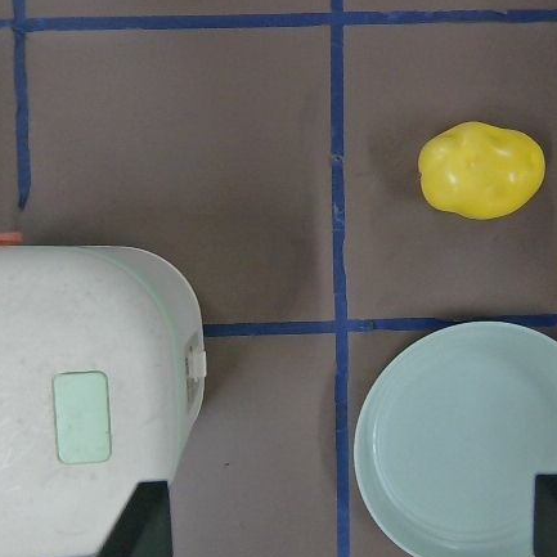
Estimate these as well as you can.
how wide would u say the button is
2.6 cm.
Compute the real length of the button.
4.5 cm.
